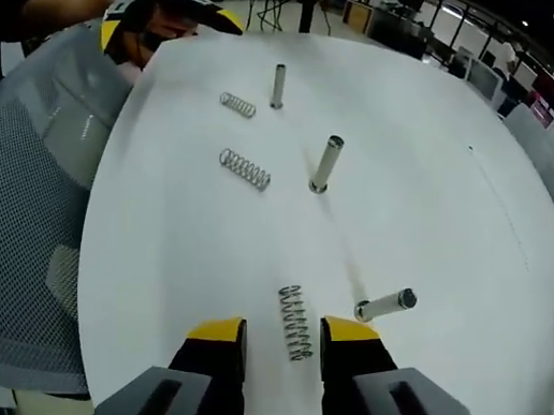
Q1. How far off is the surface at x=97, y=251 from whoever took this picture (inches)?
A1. ~5.8 in

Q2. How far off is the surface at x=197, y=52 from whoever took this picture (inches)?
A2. ~14.8 in

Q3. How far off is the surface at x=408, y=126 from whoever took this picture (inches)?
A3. ~11.6 in

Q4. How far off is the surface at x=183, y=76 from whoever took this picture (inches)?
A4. ~12.1 in

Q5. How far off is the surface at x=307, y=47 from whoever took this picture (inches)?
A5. ~17.0 in

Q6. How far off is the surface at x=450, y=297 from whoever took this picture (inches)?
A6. ~6.2 in

